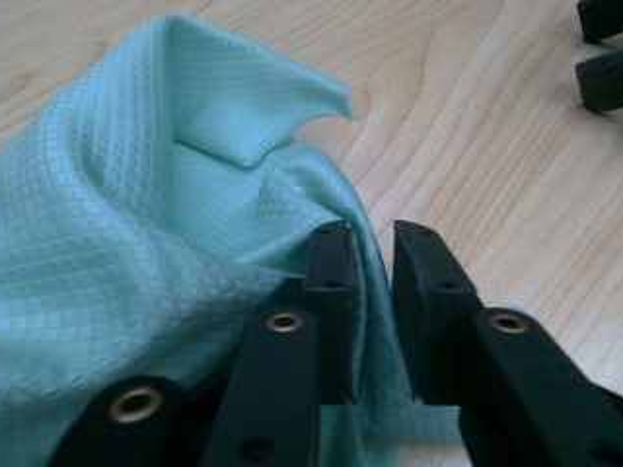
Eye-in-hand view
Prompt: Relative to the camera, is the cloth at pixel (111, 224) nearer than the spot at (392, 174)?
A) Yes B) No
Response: A

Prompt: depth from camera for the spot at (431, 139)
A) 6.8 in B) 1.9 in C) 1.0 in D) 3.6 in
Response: A

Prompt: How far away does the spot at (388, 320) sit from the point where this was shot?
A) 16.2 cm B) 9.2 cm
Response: B

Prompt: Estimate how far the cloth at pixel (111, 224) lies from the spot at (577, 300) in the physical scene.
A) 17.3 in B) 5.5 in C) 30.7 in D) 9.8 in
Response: B

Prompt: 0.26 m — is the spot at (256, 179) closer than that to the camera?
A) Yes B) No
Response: A

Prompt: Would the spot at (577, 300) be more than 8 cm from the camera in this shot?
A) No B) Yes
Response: B

